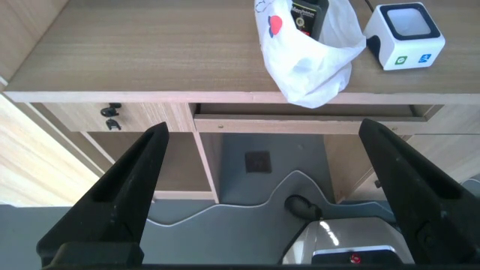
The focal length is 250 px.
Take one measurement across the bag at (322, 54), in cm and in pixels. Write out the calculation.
Physical span ≈ 14.5 cm
Edges: (263, 54), (358, 54)
Span in pixels = 358 - 263 = 95 px
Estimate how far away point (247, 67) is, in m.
0.445
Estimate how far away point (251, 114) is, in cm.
51.4
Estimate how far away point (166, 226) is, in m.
0.947
